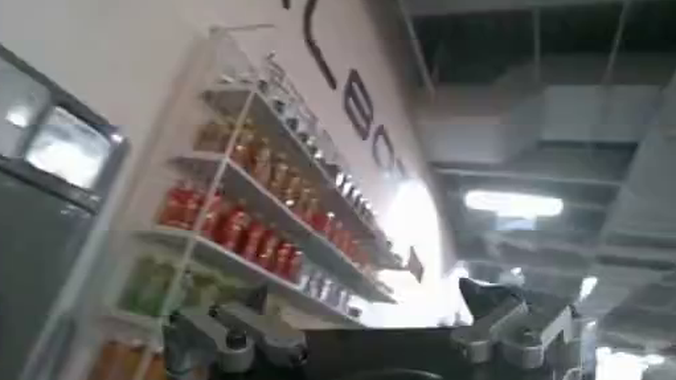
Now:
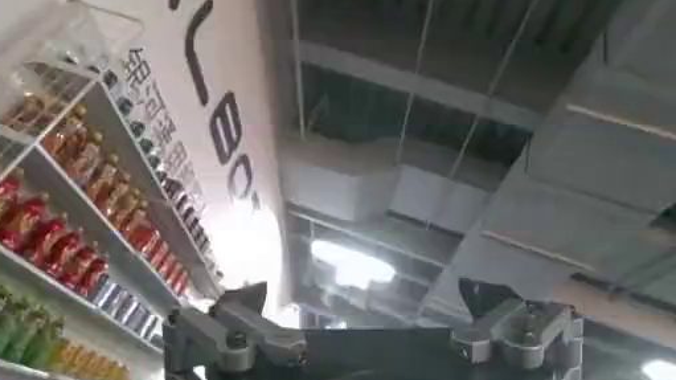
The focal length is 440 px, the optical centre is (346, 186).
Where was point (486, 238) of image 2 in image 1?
[667, 140]
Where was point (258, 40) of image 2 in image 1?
[365, 10]
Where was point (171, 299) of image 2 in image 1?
[356, 273]
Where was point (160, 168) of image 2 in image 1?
[319, 155]
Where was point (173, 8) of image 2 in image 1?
[287, 7]
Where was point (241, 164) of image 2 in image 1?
[380, 136]
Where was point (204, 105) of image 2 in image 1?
[334, 89]
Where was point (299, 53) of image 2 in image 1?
[407, 10]
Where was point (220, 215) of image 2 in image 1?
[373, 189]
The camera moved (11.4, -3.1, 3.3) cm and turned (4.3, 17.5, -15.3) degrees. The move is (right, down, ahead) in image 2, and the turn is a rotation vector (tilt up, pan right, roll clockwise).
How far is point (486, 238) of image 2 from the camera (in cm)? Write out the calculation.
In image 1: (667, 140)
Lens distortion: small
With the camera's turn undone = (667, 140) rotated by (-4.3, -17.5, 15.3) degrees = (492, 235)
Parallax in x = 492 − 486 = 6 px, too small to triangulate
Depth ≈ 458.2 cm
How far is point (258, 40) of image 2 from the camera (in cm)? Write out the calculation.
In image 1: (365, 10)
Lens distortion: small
With the camera's turn undone = (365, 10) rotated by (-4.3, -17.5, 15.3) degrees = (273, 38)
Parallax in x = 273 − 258 = 15 px
Pixels from centre = 273 − 346 = -73 px
Depth = (focal length × move right − pixels from centre × move ahead) / parallax = (440 × 11.4 − (-73) × 3.3) / 15 = (5016 − (-240.9)) / 15 = 5256.9 / 15 = 350.5 cm
